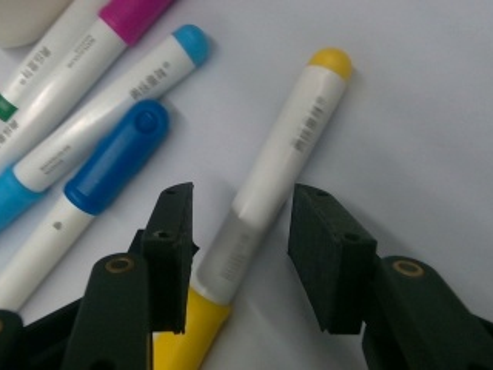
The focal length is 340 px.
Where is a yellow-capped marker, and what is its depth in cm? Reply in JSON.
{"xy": [267, 188], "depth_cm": 10.8}
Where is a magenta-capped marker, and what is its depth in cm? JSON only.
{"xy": [128, 16], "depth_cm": 13.2}
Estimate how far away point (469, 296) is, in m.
0.10
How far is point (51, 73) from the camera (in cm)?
13.6
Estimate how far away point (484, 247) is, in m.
0.10
